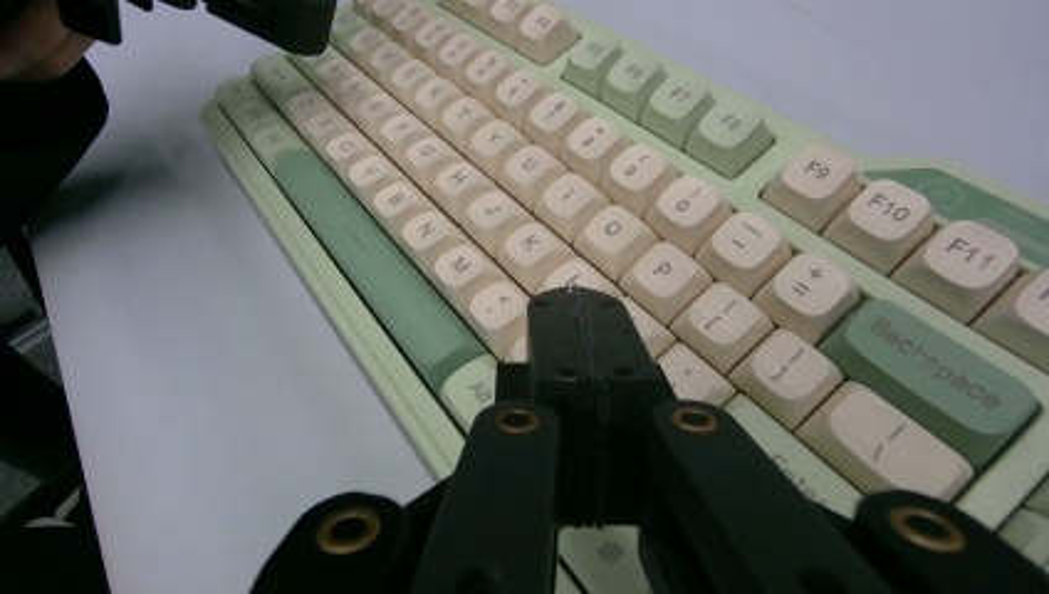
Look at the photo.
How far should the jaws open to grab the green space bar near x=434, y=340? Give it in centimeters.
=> 1.8 cm
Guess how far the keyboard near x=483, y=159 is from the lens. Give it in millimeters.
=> 177 mm
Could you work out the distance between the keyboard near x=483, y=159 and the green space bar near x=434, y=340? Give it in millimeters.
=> 66 mm
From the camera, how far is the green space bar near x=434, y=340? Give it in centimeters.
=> 14.5 cm
